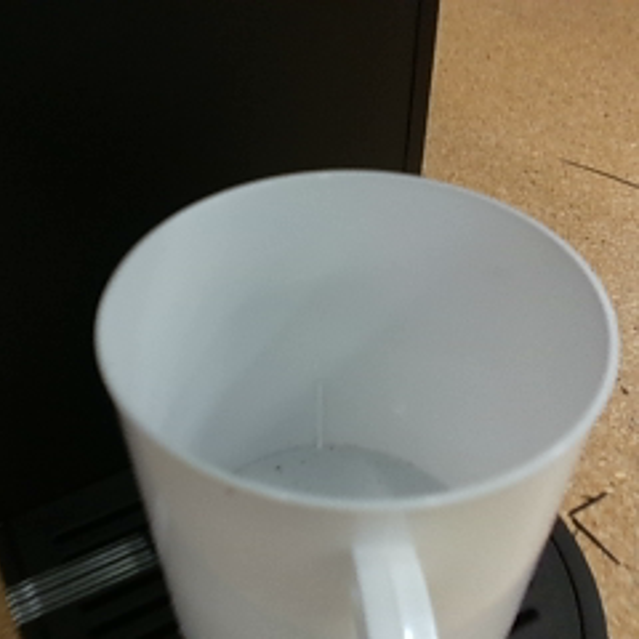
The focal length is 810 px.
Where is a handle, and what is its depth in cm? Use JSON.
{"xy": [392, 603], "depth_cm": 9.0}
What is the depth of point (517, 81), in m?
0.413
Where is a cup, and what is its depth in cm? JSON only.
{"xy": [360, 366], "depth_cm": 16.8}
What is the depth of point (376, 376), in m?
0.168
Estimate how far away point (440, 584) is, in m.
0.105
